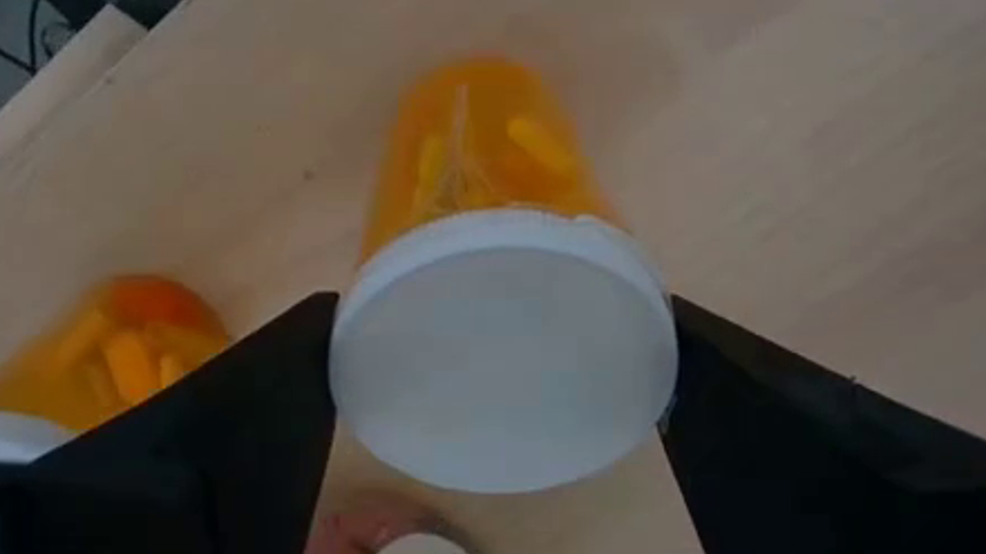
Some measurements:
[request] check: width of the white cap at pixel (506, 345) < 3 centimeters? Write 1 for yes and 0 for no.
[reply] 0
